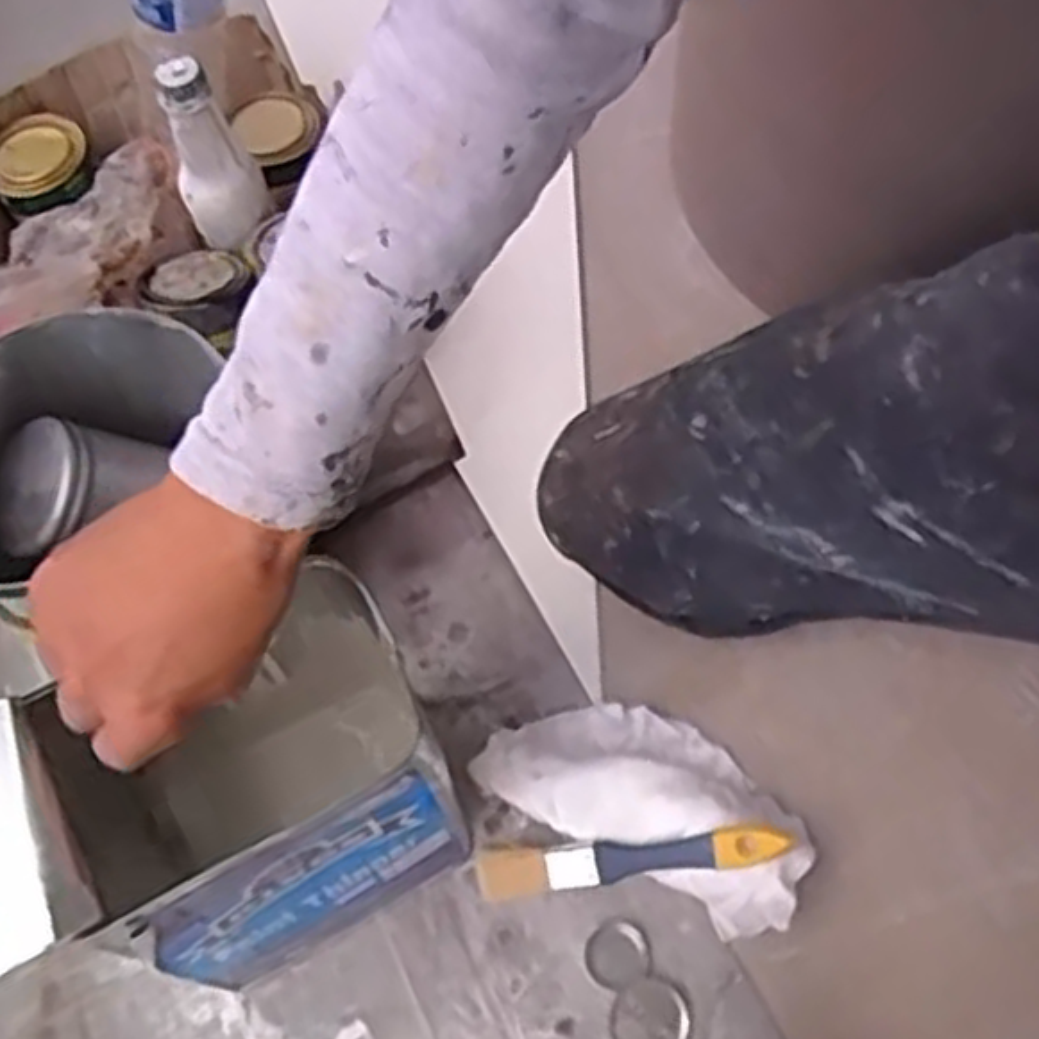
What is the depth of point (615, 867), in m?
0.634
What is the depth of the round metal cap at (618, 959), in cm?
64.2
